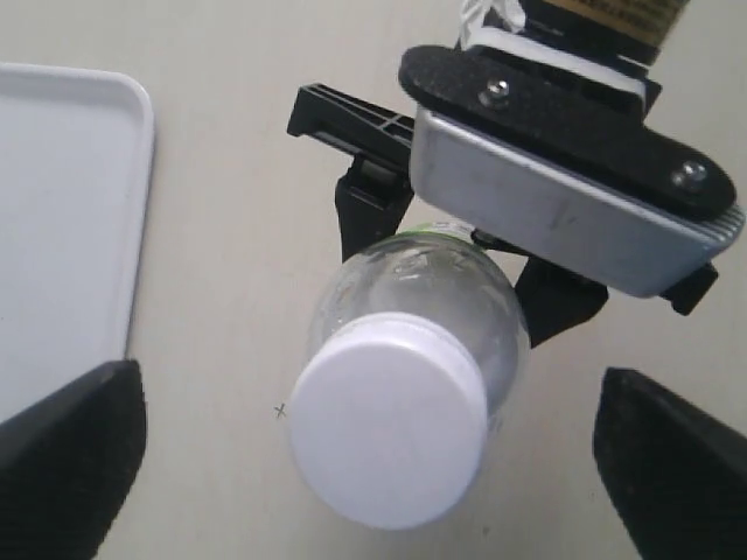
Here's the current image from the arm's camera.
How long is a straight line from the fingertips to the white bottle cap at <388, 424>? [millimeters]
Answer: around 15 mm
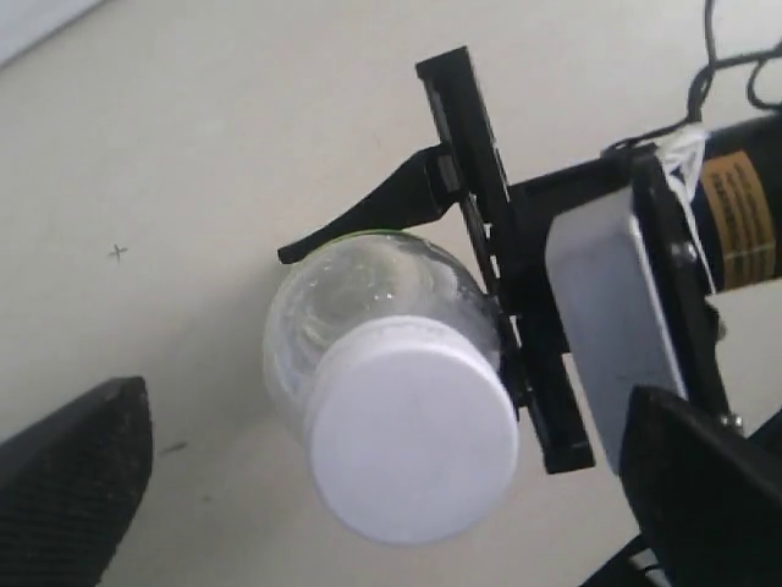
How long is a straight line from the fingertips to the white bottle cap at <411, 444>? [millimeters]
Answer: around 18 mm
